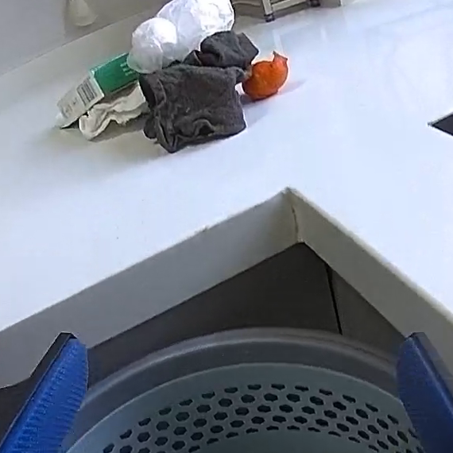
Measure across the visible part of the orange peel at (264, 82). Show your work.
True span ≈ 4.2 cm
Edges: (254, 101), (280, 52)
Apparent span = √((280 − 254)² + (101 − 52)²) = 55 px
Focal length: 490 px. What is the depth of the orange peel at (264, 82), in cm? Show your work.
Depth = focal length × true span / apparent span = 490 × 4.2 / 55 = 37.4 cm
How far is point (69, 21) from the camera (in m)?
0.686
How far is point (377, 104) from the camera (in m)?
0.311
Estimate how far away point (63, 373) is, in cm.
10.0
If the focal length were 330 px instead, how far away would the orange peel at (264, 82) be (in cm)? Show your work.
Depth = focal length × true span / apparent span = 330 × 4.2 / 55 = 25.2 cm
